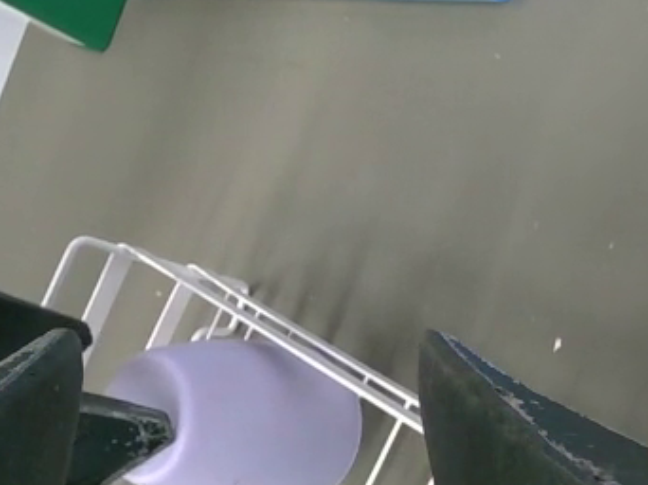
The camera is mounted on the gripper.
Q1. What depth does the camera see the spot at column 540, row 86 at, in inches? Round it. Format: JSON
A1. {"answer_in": 15}

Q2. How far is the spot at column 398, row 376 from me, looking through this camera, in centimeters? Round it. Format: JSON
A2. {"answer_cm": 40}

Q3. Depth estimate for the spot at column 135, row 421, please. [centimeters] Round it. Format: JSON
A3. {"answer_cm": 26}

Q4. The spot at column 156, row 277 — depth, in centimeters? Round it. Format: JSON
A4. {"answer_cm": 52}

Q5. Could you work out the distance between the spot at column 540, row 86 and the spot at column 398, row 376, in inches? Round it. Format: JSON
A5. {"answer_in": 7}

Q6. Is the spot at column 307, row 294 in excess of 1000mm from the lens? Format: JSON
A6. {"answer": false}

